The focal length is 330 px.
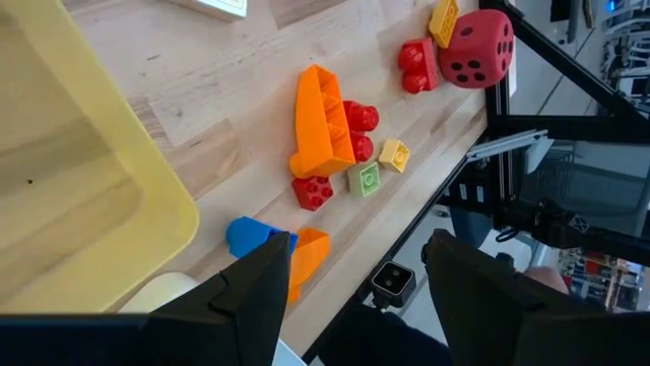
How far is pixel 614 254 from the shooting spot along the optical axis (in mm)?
643

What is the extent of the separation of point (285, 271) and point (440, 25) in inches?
17.71

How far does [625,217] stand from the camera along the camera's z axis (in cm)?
151.8

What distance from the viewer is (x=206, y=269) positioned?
0.897ft

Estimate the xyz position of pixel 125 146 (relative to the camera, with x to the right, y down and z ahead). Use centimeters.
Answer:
(-12.4, -2.4, 20.0)

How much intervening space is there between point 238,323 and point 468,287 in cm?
5.3

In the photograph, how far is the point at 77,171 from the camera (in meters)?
0.199

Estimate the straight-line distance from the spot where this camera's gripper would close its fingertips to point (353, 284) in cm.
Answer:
33.4

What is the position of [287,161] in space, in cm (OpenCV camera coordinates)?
(-3.8, -2.4, 31.6)

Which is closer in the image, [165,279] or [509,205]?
[165,279]

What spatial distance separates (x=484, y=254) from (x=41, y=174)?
231mm

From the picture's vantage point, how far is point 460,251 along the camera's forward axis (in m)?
0.087

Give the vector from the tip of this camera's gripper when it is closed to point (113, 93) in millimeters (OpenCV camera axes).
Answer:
(-113, -64, 48)

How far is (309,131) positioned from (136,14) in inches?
5.86

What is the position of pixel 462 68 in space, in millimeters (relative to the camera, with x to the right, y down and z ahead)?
(195, -170, 472)

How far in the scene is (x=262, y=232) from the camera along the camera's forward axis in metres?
0.244

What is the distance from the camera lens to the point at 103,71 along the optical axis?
15.1 cm

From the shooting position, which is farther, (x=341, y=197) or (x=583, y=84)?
(x=583, y=84)

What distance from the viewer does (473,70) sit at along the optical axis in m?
0.467

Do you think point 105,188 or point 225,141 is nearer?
point 105,188

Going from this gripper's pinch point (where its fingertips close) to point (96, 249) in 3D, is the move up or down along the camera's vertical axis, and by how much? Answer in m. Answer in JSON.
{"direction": "down", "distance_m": 0.021}

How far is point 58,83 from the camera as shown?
0.611ft

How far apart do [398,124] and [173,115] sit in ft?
0.955

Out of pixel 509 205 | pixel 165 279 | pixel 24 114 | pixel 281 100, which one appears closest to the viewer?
pixel 24 114

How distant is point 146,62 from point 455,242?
0.222 meters

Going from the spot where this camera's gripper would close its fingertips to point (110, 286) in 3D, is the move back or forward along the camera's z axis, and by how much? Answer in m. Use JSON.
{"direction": "forward", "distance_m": 0.061}

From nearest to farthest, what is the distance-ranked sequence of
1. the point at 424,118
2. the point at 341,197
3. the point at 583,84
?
1. the point at 341,197
2. the point at 424,118
3. the point at 583,84
